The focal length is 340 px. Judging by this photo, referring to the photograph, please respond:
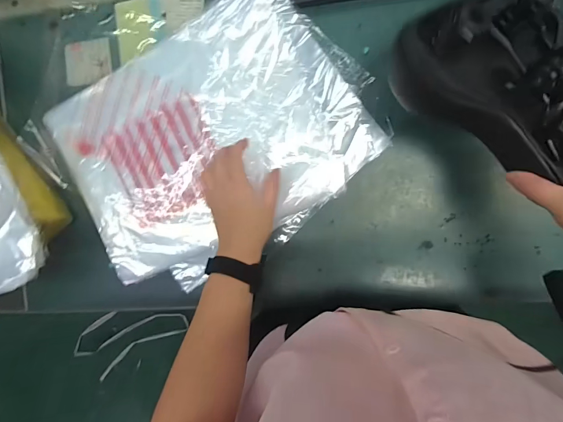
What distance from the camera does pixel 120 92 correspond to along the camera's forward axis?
0.524 meters

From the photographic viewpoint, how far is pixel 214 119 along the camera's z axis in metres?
0.508

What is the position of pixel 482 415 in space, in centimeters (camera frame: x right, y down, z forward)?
(10.7, 10.9, 18.5)

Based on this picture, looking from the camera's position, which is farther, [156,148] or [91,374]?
[91,374]

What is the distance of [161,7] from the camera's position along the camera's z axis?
50.9 cm

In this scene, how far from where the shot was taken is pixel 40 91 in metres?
0.541

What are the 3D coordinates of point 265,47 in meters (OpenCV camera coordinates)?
(-0.024, -0.239, 0.489)

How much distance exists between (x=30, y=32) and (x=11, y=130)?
0.163 m

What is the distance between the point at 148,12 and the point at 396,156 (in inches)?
17.11

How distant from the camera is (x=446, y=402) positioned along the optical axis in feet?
0.640

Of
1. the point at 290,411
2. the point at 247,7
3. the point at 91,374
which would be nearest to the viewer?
the point at 290,411

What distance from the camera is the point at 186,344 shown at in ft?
1.213

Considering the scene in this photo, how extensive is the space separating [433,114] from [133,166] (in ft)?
1.437

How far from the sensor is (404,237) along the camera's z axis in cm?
50.2

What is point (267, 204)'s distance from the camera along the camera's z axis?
433mm

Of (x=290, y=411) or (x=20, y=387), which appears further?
(x=20, y=387)

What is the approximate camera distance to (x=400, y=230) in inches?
19.76

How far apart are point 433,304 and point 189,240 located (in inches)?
14.86

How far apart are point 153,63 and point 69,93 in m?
0.155

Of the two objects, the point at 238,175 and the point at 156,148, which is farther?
the point at 156,148

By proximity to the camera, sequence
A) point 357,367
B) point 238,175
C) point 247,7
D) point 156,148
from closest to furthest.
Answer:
point 357,367
point 238,175
point 247,7
point 156,148

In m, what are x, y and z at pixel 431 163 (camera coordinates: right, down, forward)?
(0.212, -0.067, 0.487)

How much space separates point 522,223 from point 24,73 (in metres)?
0.805
